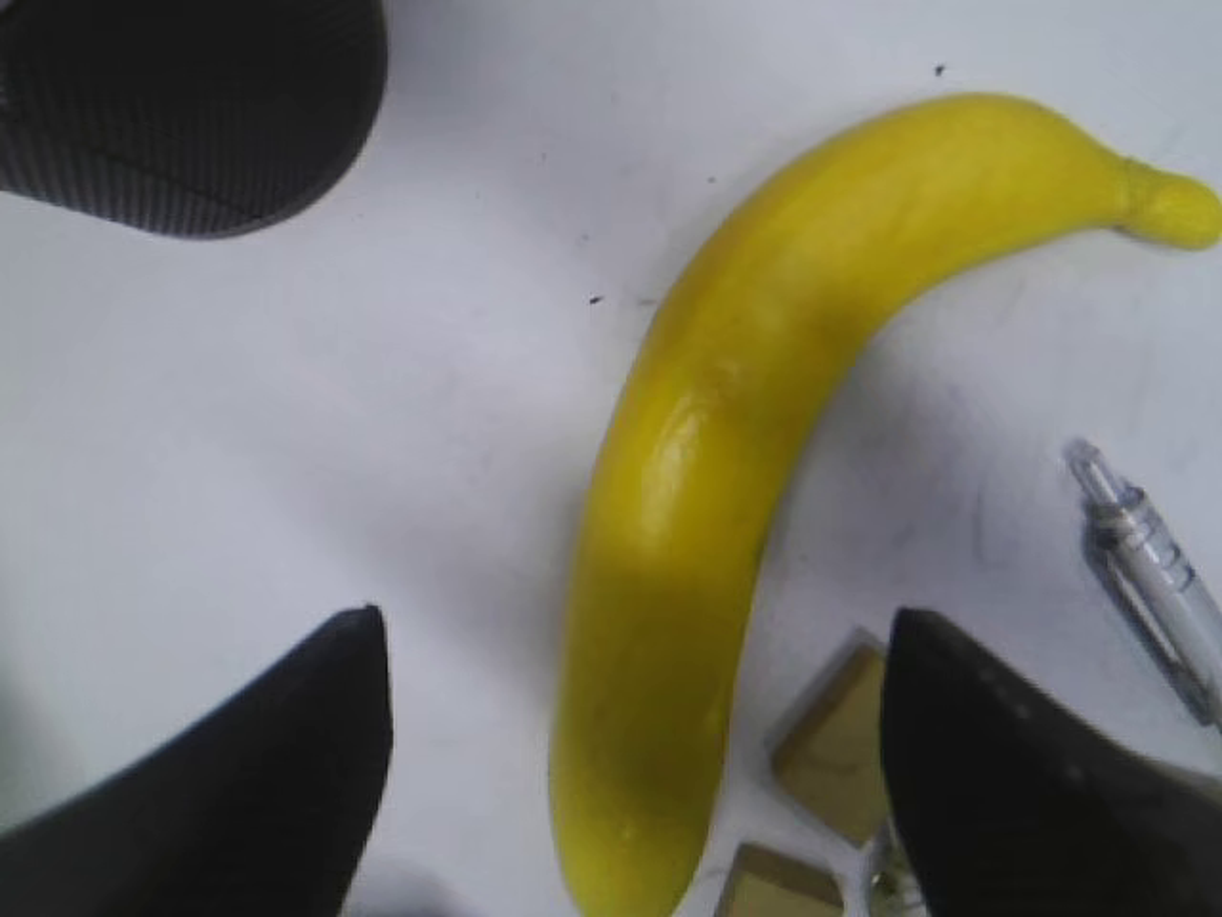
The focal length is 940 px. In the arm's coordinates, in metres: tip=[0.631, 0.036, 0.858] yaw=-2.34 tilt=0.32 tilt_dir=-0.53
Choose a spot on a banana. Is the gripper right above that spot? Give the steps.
Banana: at (736, 461)
Going straight down, the gripper lands at: (650, 604)
Gap right in the image ~ 0.015 m
Gap up in the image ~ 0.026 m
Image right, in the arm's axes = (cos(yaw), sin(yaw)) = (cos(-2.34), sin(-2.34)) = (-0.696, -0.718)
Image up, in the arm's axes = (-sin(yaw), cos(yaw)) = (0.718, -0.696)
Move = gap right * image right + gap up * image up = 0.015 * (-0.696, -0.718) + 0.026 * (0.718, -0.696) = (0.008, -0.029) m
Target = tip + move = (0.631, 0.036) + (0.008, -0.029) = (0.639, 0.007) m
Length of the move = sqrt(0.008**2 + (-0.029)**2) = 0.030 m
Lined up (within 0.02 m)? 0.030 >= 0.02, so no
